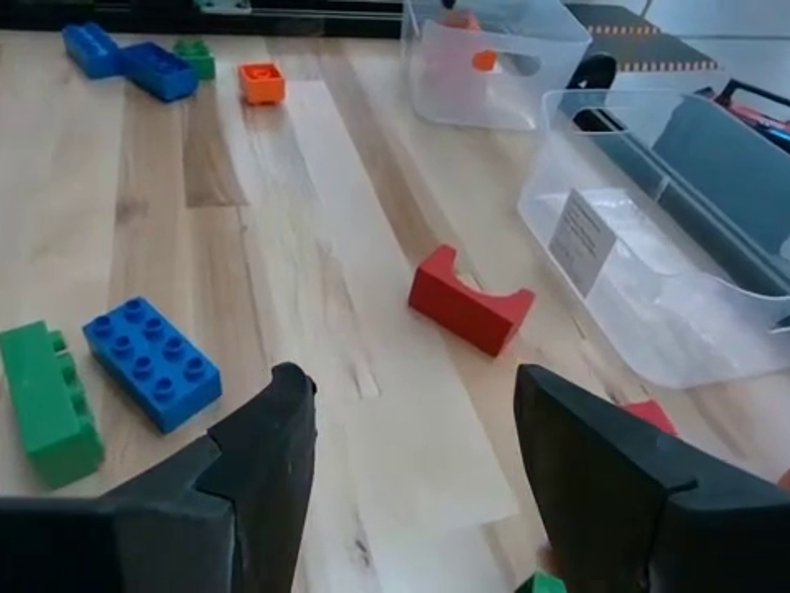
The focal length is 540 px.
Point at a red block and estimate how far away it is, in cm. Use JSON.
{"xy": [479, 315], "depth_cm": 28.4}
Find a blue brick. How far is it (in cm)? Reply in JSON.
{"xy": [158, 71], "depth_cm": 43.3}
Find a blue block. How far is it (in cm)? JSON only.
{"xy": [165, 373], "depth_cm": 23.9}
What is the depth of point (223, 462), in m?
0.067
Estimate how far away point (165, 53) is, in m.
0.453
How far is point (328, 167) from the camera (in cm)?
40.5
